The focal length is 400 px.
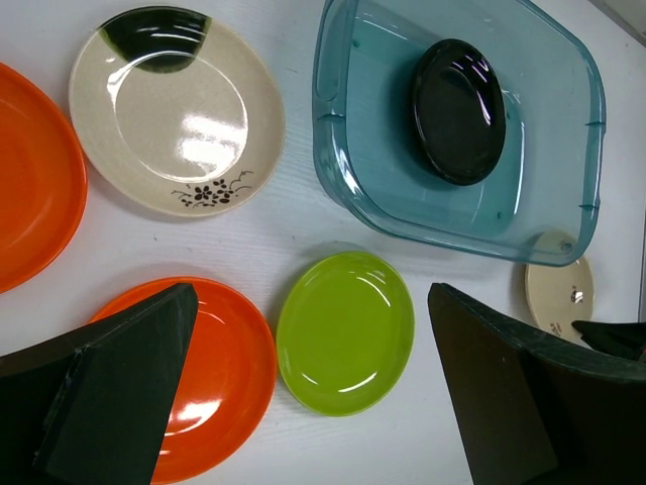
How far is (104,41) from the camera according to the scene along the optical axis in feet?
0.85

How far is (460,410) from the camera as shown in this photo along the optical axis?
4.69 inches

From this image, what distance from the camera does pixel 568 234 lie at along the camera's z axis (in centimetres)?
44.8

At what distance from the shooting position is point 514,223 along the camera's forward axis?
0.50 metres

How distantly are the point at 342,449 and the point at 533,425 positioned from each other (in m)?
0.34

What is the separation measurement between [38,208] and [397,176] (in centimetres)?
30.4

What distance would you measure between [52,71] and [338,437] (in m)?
0.37

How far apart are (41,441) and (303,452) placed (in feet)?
1.07

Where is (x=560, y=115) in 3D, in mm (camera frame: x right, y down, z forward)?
(286, -161, 476)

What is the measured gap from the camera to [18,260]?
0.798ft

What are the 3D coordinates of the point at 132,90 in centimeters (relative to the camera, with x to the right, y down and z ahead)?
(-13.7, -11.2, 27.8)

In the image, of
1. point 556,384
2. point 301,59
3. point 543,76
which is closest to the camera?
point 556,384

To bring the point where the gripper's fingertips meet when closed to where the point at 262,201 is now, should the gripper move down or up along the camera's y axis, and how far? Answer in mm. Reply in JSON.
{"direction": "up", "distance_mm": 55}

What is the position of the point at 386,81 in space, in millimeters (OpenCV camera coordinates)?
(61, -168, 396)

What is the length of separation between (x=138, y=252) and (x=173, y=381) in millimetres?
183

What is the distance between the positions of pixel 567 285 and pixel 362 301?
0.35 meters

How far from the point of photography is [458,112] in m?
0.43

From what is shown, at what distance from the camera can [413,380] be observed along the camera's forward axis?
42.3 centimetres

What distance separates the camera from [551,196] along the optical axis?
483 mm

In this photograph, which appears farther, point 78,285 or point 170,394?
point 78,285

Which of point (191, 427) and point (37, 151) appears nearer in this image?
point (37, 151)

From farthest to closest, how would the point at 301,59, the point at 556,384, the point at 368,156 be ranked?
the point at 368,156 > the point at 301,59 > the point at 556,384

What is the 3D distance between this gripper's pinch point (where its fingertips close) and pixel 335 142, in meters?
0.15

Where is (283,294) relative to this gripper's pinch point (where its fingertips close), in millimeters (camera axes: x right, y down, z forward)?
(-31, 24, 195)

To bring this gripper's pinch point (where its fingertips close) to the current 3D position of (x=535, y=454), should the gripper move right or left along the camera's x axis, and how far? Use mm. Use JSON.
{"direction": "right", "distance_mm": 47}

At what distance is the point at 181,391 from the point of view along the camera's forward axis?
0.986 feet

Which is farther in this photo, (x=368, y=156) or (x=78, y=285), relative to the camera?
(x=368, y=156)
